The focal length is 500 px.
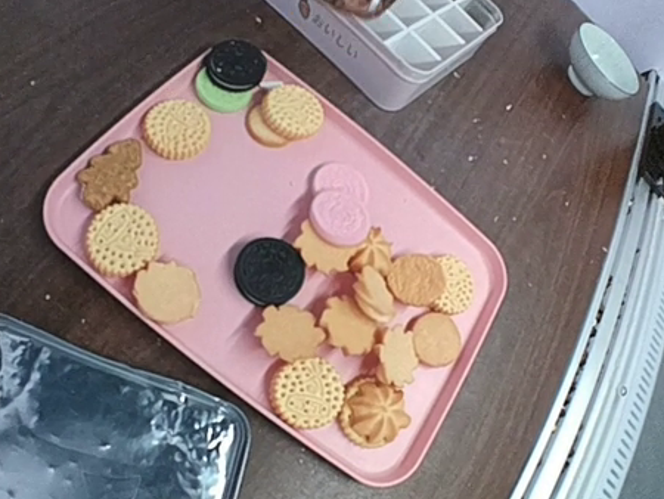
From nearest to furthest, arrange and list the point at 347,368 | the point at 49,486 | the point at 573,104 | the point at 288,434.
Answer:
1. the point at 49,486
2. the point at 288,434
3. the point at 347,368
4. the point at 573,104

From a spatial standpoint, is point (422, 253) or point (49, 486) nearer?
point (49, 486)

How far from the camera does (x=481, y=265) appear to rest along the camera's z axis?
0.400 m

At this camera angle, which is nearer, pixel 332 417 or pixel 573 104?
pixel 332 417

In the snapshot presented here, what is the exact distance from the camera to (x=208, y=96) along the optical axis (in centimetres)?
35.0

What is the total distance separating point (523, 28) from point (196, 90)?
0.443m

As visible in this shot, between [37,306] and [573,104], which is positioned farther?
[573,104]

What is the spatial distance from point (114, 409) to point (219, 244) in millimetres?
126

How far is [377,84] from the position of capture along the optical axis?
0.405m

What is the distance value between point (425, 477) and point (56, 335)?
265 mm

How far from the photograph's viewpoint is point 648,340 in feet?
1.526

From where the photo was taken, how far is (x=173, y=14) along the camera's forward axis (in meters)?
0.377

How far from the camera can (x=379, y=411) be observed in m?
0.306

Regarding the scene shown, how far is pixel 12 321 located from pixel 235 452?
0.523ft

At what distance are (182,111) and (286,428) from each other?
227 millimetres

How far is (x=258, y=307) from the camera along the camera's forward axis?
0.318m

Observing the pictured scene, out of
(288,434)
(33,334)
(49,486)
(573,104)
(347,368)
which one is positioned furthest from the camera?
(573,104)

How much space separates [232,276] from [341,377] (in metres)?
0.098

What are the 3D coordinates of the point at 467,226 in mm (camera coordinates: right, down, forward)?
(110, -19, 397)

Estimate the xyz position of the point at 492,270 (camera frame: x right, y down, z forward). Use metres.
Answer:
(0.134, 0.017, 0.401)

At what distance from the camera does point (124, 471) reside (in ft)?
0.835

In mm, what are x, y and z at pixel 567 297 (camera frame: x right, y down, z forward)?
(223, 44, 434)

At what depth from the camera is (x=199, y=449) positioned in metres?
0.276
